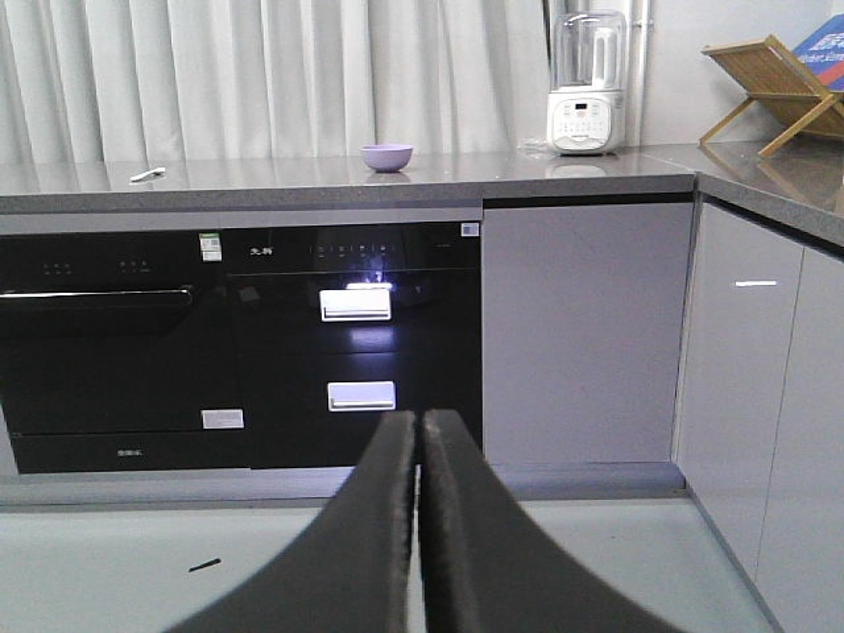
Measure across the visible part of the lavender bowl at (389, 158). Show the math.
True size ≈ 11.4 cm
Edge pixels: (363, 158), (410, 158)
Size in the image = 410 - 363 = 47 px
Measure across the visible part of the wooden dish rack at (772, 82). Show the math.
True size ≈ 25.4 cm
Edge pixels: (772, 36), (772, 152)
Size in the image = 152 - 36 = 116 px
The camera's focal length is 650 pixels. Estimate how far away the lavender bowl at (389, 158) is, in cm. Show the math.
Depth = focal length · true size / size in the image = 650 · 11.4 / 47 = 157.7 cm
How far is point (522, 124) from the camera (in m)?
2.00
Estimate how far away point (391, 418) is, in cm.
11.1
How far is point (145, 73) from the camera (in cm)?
194.5
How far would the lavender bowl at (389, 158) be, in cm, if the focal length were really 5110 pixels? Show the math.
Depth = focal length · true size / size in the image = 5110 · 11.4 / 47 = 1239.4 cm
